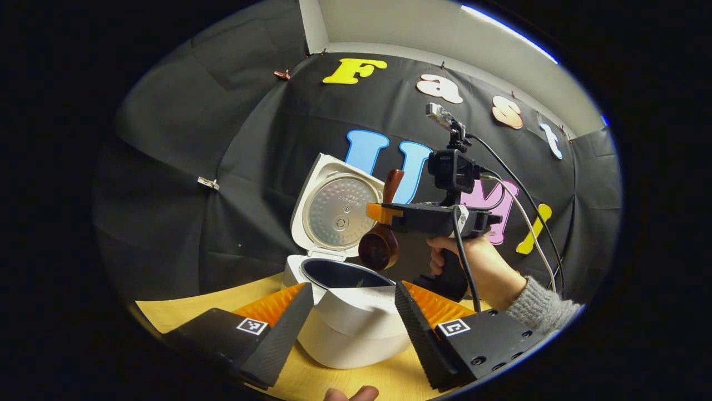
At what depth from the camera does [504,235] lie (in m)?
0.558

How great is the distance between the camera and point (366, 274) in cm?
41.5

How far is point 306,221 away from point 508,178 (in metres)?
0.807

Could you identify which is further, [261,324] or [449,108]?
[449,108]

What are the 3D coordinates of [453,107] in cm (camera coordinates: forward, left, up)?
(60.9, -44.0, 49.6)

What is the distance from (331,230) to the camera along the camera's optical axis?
1.406ft

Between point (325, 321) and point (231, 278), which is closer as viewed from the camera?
point (325, 321)

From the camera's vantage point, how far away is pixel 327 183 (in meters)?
0.390

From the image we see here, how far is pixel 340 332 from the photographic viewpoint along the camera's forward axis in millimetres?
138

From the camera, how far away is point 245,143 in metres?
0.643

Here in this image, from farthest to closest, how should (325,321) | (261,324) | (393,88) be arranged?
(393,88) > (325,321) > (261,324)

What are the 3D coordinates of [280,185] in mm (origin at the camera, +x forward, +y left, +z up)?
(703, 322, 88)

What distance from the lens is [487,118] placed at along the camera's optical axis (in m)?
0.574

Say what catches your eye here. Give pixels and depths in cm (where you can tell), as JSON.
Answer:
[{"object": "table", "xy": [183, 312]}, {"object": "open rice cooker", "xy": [347, 312], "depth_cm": 14.4}, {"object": "wooden spoon", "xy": [382, 231]}]

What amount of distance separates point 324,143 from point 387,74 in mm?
550

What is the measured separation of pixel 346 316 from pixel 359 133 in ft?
2.203

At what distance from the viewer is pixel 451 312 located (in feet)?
0.258

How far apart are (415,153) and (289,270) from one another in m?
0.595
